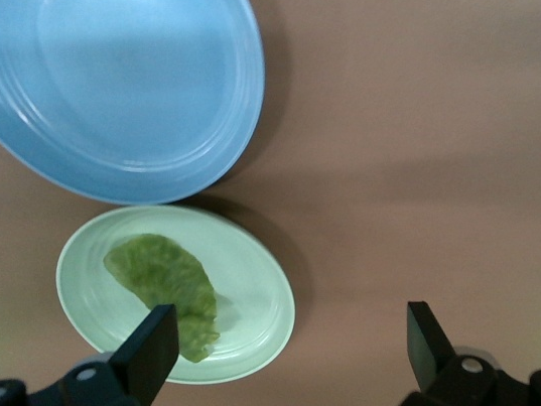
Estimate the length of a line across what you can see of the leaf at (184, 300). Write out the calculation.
Physical span: about 12.0 cm
Opposite edges: (128, 237), (217, 338)
Span in the image = sqrt((217 - 128)^2 + (338 - 237)^2) = 135 px
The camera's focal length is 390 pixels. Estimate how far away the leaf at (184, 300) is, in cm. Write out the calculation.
Distance from the camera = focal length * physical span / span in the image = 390 * 12.0 / 135 = 34.7 cm
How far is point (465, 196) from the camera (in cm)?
29.4
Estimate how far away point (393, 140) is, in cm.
27.9
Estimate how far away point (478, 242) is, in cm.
31.0
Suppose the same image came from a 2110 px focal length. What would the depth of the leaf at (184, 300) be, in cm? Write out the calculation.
Distance from the camera = focal length * physical span / span in the image = 2110 * 12.0 / 135 = 187.6 cm
